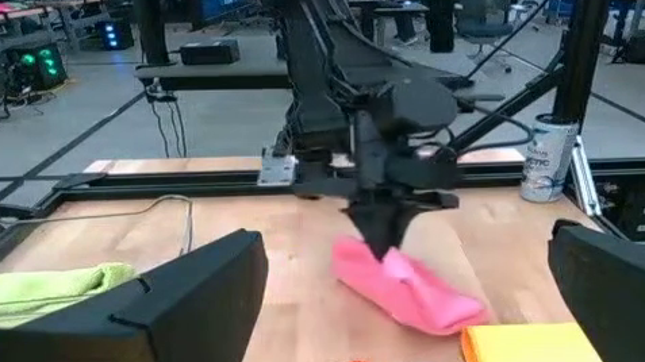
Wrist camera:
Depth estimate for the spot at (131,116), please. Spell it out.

ten feet

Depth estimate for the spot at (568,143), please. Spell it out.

two feet

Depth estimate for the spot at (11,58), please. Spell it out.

twelve feet

